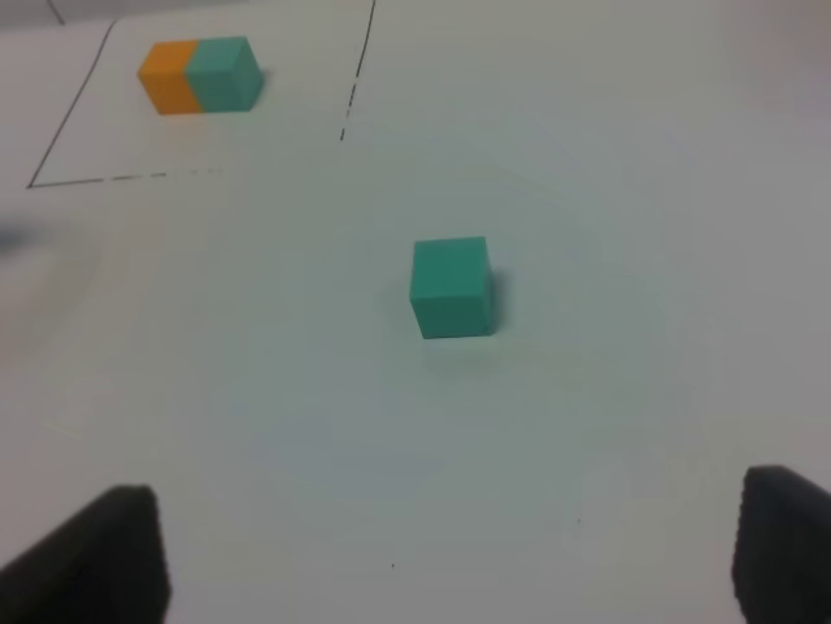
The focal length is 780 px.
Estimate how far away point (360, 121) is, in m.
0.575
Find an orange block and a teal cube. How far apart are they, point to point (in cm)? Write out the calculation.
Orange block: pixel (162, 77), depth ≈ 59.2 cm
Teal cube: pixel (451, 285), depth ≈ 40.7 cm
Offset in the image plane ≈ 26.4 cm
Depth offset = 59.2 - 40.7 = 18.5 cm
Total distance = √(offset in the image plane² + depth offset²) = √(26.4² + 18.5²) = 32.2 cm
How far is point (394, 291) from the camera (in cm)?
46.2
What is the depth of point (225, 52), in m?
0.592
